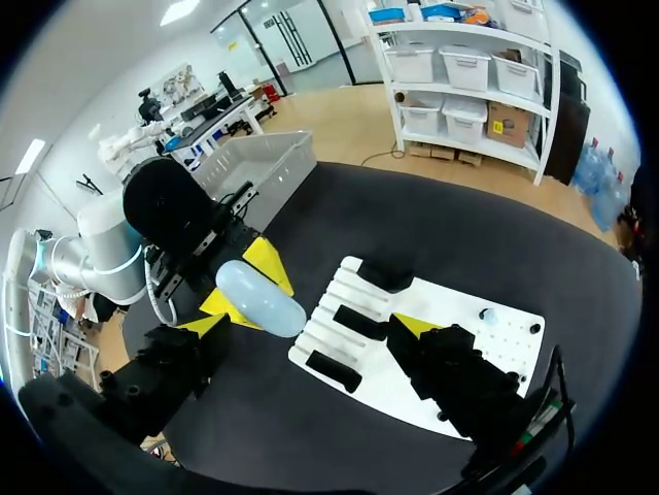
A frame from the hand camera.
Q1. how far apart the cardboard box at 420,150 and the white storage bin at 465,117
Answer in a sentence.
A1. As the crow flies, the cardboard box at 420,150 to the white storage bin at 465,117 is 0.496 metres.

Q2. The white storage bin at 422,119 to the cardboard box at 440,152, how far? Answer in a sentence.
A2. The real-world distance between the white storage bin at 422,119 and the cardboard box at 440,152 is approximately 0.283 metres.

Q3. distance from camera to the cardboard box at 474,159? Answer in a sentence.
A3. The cardboard box at 474,159 sits 1.171 metres from the camera.

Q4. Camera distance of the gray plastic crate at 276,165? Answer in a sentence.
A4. The distance between the lens and the gray plastic crate at 276,165 is 0.361 metres.

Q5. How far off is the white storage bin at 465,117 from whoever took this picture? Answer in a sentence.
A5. Measured from the camera, the white storage bin at 465,117 is 0.958 metres away.

